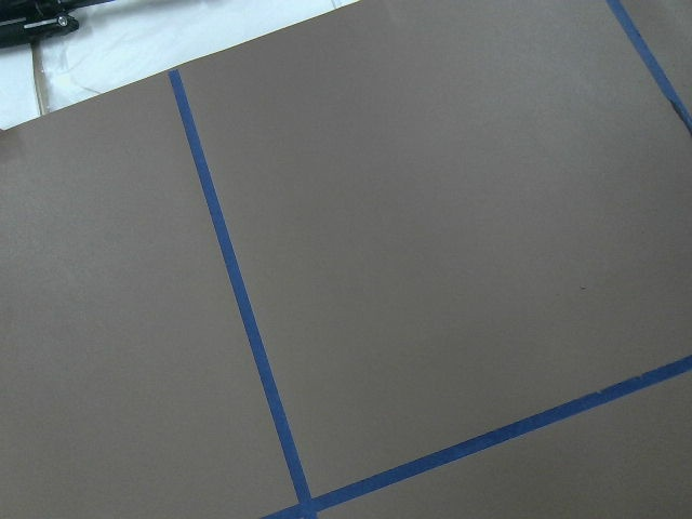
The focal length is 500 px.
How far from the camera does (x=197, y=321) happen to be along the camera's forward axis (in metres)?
0.415

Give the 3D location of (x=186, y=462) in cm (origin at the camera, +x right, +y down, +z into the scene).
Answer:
(-12.4, 15.5, 38.9)

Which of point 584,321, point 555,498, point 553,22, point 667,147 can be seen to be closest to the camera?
point 555,498

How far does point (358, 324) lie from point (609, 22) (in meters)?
0.354

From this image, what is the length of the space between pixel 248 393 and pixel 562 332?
0.823 ft

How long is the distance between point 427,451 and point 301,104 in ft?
1.025

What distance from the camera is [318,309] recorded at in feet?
1.344

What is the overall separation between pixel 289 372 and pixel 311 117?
8.82 inches

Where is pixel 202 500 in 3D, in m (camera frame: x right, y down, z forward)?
(-0.109, 0.181, 0.382)

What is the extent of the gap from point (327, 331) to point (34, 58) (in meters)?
0.509

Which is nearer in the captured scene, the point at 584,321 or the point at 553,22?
the point at 584,321

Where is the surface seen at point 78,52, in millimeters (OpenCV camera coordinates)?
(-320, -251, 598)

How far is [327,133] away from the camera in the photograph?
0.446m

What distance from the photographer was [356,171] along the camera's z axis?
17.15 inches

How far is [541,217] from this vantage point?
1.358 ft

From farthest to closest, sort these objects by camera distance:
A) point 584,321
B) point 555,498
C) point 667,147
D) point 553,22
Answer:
1. point 553,22
2. point 667,147
3. point 584,321
4. point 555,498

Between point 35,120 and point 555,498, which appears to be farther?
point 35,120

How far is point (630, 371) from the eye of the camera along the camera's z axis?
381 millimetres

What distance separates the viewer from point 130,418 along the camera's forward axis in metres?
0.400

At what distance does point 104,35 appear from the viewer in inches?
23.66

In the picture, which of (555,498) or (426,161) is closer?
(555,498)

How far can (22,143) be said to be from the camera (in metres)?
0.466

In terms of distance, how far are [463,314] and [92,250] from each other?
31.9cm
